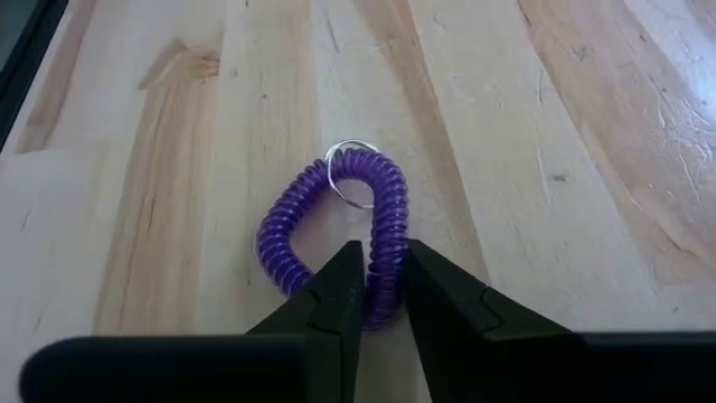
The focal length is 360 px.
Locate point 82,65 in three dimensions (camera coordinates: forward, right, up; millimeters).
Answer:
(162, -124, 61)

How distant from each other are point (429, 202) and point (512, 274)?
0.03m

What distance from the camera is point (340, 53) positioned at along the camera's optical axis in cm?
14.4

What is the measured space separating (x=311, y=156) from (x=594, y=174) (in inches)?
3.44

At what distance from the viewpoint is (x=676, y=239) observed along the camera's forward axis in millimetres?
96

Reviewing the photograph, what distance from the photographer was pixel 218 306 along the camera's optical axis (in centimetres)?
10.4

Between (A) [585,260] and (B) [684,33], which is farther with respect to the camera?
(B) [684,33]

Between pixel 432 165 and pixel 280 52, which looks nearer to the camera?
pixel 432 165

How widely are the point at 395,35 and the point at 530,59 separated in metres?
0.05

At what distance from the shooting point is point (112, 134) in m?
0.14

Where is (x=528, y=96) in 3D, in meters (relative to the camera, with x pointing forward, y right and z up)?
(0.122, 0.058, 0.036)

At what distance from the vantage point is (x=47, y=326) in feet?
0.35

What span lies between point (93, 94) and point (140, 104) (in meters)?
0.03

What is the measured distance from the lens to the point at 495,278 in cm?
9.7

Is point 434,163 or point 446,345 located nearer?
point 446,345

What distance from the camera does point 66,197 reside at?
0.424 feet

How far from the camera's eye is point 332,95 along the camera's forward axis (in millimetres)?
134
